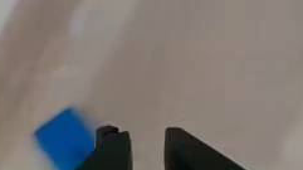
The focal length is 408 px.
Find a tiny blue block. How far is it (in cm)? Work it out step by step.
Location: (64, 141)
Edges: (46, 157), (89, 126)
Apparent span = sqrt((89 - 46)^2 + (157 - 126)^2) = 53 px
Physical span: about 2.3 cm
Distance = focal length * physical span / apparent span = 408 * 2.3 / 53 = 17.7 cm
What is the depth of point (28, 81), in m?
0.180
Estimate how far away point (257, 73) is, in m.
0.196
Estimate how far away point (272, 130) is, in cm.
20.0
